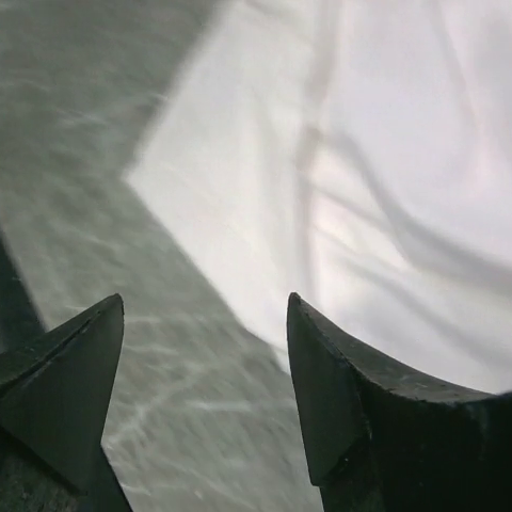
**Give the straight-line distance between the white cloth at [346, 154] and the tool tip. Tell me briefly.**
approx 24.2 centimetres

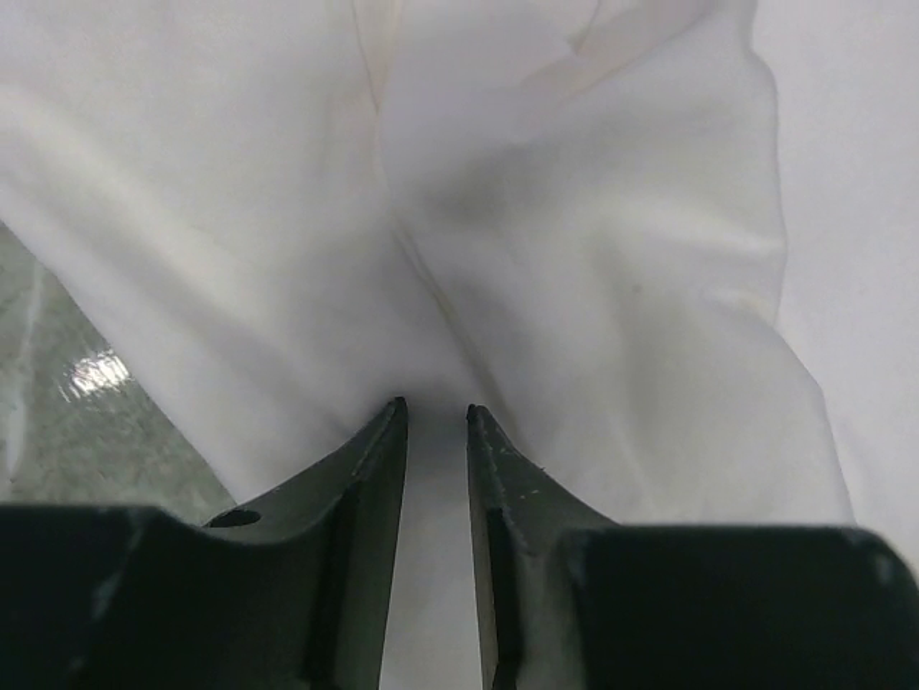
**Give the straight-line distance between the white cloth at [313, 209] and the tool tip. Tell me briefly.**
approx 6.1 centimetres

